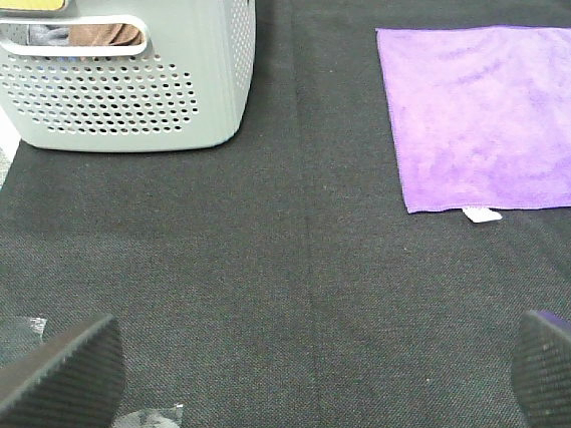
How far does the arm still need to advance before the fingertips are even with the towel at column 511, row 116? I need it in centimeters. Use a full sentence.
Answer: The towel at column 511, row 116 lies ahead of the gripper tips, along the gripper axis, by 36.4 cm.
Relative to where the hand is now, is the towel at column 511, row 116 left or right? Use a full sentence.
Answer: To line up with the towel at column 511, row 116, the gripper must shift right.
